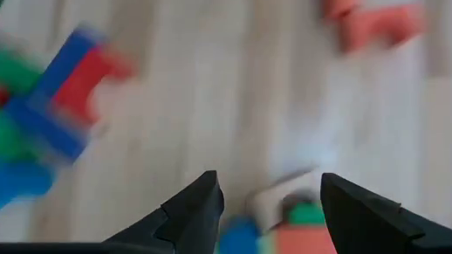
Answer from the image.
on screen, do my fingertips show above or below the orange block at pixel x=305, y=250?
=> above
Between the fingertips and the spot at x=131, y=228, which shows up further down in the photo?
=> the spot at x=131, y=228
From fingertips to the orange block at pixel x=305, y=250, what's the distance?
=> 141mm
